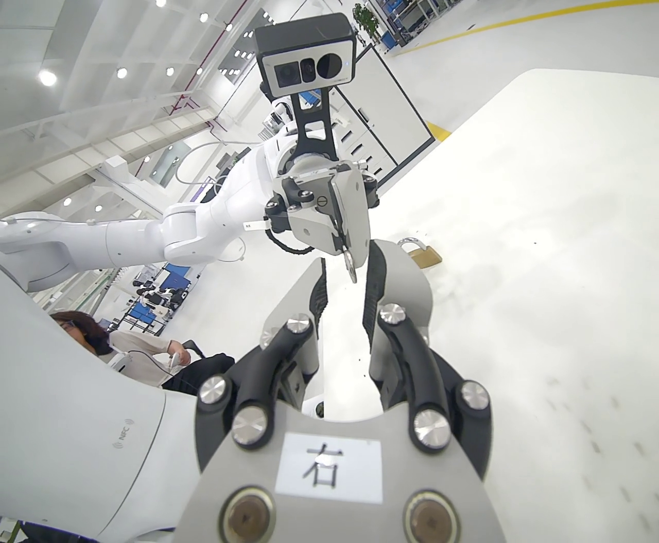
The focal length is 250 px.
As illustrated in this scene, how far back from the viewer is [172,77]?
4687mm

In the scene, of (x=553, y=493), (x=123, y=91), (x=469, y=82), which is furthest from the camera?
(x=123, y=91)

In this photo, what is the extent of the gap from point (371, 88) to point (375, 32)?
15.239ft

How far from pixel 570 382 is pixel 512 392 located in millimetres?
44

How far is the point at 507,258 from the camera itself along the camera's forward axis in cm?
27.9

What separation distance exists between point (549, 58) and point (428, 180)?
2176mm

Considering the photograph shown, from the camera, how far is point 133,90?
407.9 cm

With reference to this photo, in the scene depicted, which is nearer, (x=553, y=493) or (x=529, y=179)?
(x=553, y=493)

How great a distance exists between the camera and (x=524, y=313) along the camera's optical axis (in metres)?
0.233

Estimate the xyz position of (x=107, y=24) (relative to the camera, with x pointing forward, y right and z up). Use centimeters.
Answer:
(275.7, -305.4, 308.4)

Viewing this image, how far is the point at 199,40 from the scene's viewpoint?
4.561 metres

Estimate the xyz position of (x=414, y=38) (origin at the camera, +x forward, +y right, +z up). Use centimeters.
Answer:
(495.2, 163.6, 461.7)

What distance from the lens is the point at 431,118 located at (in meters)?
2.469

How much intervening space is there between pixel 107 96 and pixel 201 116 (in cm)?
203.1

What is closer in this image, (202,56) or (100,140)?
(100,140)

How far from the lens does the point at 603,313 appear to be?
0.612 ft

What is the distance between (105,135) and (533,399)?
6459 mm

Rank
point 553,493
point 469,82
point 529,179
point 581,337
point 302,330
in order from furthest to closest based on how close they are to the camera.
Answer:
point 469,82, point 529,179, point 581,337, point 553,493, point 302,330

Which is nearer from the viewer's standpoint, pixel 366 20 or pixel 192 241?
pixel 192 241

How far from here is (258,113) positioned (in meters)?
5.626

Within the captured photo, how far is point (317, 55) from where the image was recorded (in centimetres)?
15.8

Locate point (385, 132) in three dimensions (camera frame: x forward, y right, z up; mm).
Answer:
(1854, 375, 952)

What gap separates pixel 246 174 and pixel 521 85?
0.522m
